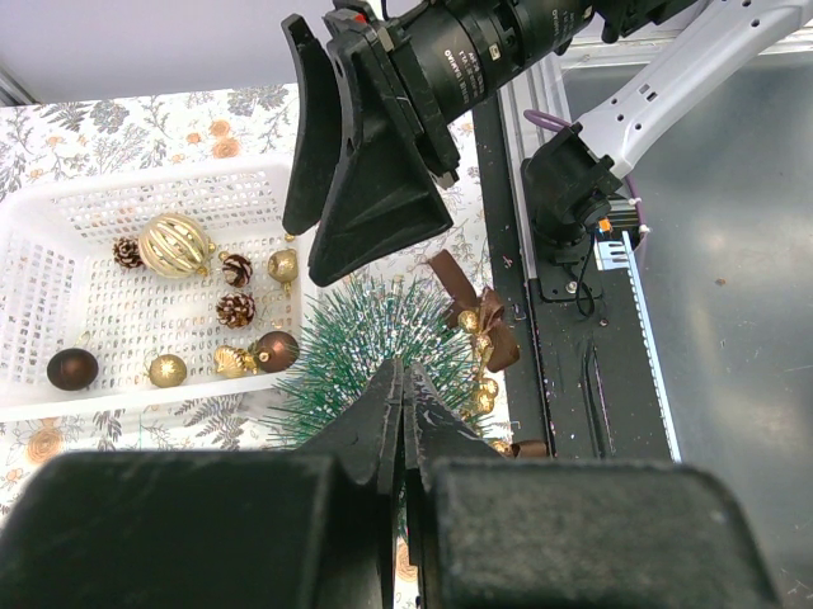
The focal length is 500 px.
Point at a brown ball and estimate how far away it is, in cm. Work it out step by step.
Pixel: (71, 368)
Edges: (73, 348), (73, 390)
Apparent size = 390 - 348 = 42 px
Physical size: about 4.6 cm
Distance = focal length * physical size / apparent size = 500 * 4.6 / 42 = 54.8 cm
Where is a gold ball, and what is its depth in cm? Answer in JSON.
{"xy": [168, 368], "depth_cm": 53.7}
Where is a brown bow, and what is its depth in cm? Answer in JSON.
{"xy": [445, 265], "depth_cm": 40.4}
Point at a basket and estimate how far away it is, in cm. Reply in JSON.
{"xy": [66, 292], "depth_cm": 61.4}
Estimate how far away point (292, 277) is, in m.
0.586
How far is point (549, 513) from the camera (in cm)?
3.8
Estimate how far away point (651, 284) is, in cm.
58.4
